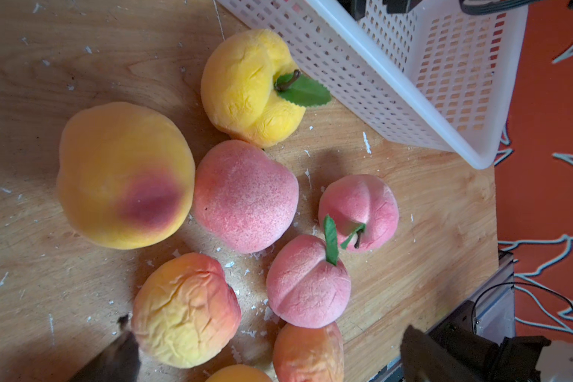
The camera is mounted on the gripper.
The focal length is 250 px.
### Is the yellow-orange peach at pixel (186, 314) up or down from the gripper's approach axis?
down

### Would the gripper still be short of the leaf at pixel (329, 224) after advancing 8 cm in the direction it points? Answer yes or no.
yes

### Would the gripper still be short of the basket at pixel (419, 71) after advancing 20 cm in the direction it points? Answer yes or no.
yes

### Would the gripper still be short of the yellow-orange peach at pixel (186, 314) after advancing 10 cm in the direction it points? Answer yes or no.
no

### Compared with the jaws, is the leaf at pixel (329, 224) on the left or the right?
right

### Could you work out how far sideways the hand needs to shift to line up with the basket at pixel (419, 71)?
212 mm to the right

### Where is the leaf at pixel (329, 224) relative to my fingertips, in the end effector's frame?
55 mm to the right, 21 mm down, 114 mm forward

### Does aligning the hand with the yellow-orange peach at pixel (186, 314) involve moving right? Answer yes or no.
no

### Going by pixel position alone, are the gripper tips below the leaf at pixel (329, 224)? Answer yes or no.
yes

